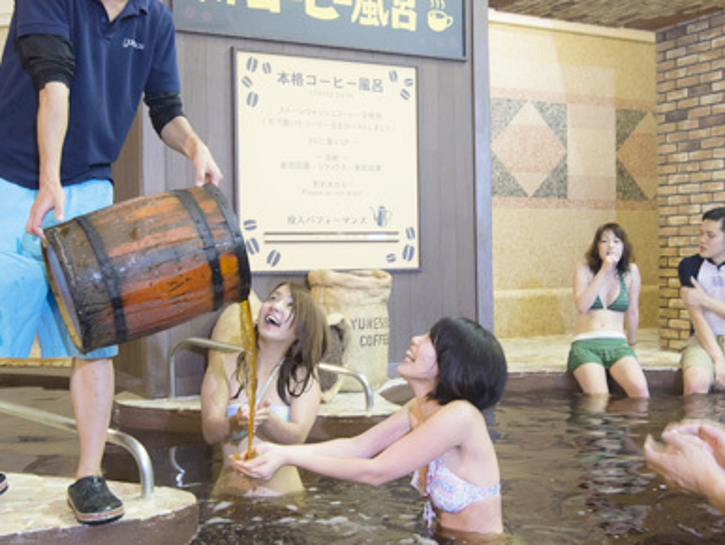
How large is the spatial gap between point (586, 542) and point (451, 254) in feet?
12.1

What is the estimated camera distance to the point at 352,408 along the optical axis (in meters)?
5.41

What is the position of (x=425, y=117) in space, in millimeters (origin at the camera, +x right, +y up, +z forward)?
(443, 1085, 6786)

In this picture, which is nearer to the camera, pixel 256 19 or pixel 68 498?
pixel 68 498

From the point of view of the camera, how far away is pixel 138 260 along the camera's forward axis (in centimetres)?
273

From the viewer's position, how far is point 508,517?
3.68 m

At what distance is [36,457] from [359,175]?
2.76 metres

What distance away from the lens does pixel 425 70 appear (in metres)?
6.78

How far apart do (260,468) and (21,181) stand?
3.68 ft

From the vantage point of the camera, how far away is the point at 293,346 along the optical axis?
4.12 m

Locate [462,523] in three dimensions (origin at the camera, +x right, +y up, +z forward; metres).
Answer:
(0.34, -0.86, 3.31)

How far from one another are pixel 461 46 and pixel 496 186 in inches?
163

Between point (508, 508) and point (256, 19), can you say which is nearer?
point (508, 508)

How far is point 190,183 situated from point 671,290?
4.89 m

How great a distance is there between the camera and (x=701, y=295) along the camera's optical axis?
21.4 feet

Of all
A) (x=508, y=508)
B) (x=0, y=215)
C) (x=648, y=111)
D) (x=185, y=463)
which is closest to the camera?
(x=0, y=215)

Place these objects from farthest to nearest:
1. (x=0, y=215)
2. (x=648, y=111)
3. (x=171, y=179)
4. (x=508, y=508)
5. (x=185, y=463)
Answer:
(x=648, y=111), (x=171, y=179), (x=185, y=463), (x=508, y=508), (x=0, y=215)

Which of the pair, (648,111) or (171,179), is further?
(648,111)

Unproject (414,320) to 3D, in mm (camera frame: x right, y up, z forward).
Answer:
(364, -335, 6792)

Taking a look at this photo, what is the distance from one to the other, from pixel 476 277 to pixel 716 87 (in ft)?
10.8

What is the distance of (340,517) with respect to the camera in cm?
371

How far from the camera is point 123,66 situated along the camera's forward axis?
3.10 meters

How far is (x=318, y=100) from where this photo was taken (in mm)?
6407
